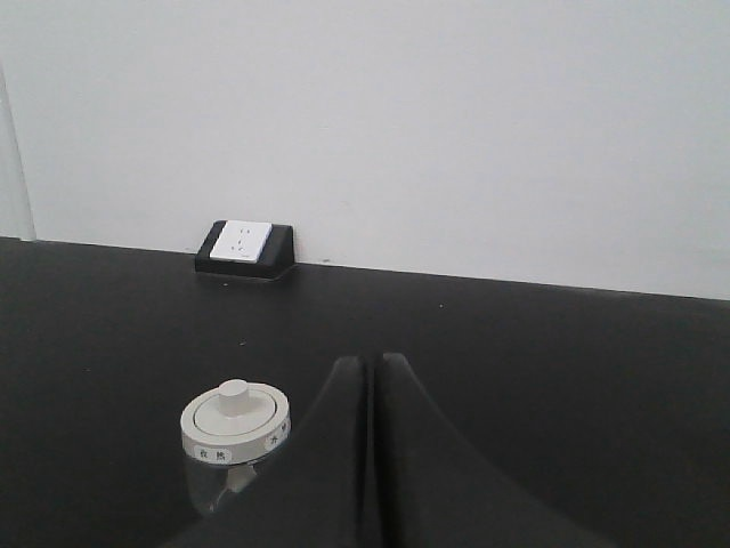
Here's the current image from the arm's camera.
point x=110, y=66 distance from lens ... 984 millimeters
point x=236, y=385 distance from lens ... 432 millimeters
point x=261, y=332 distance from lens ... 741 millimeters
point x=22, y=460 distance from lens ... 509 millimeters
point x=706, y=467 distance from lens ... 493 millimeters
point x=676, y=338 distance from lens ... 718 millimeters
